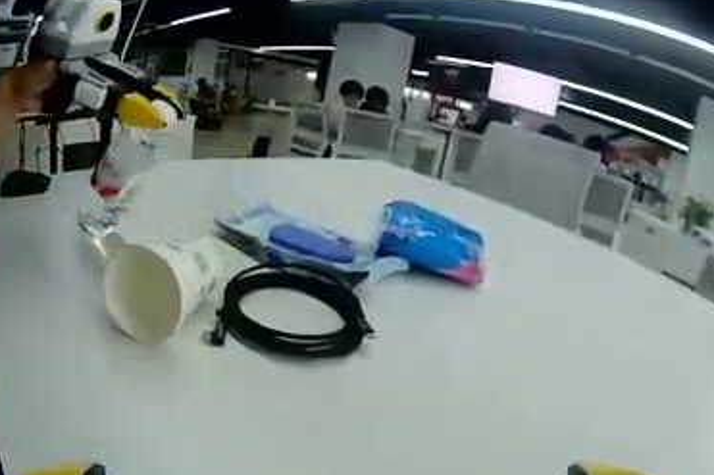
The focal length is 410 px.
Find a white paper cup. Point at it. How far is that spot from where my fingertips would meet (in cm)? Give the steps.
Where the fingertips would meet: at (347, 450), depth ≈ 12.8 cm
White paper cup: at (156, 283), depth ≈ 27.3 cm
Ahead = object depth - fingertip depth = 27.3 - 12.8 = 14.5 cm
Right of the fingertips ≈ -12.2 cm
Down from the fingertips ≈ -5.6 cm
Straight-line distance = √(ahead² + right² + down²) = √(14.5² + (-12.2)² + (-5.6)²) = 19.8 cm
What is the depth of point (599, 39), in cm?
304.8
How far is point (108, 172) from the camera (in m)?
0.39
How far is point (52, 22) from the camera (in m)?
0.28
